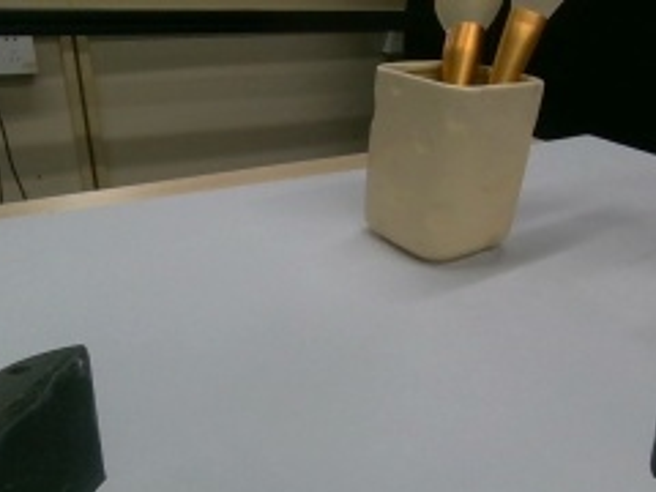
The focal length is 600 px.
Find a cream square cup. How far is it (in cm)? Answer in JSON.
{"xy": [449, 159], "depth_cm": 34.1}
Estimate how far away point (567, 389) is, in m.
0.277
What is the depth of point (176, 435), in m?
0.238
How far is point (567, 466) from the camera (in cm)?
23.5
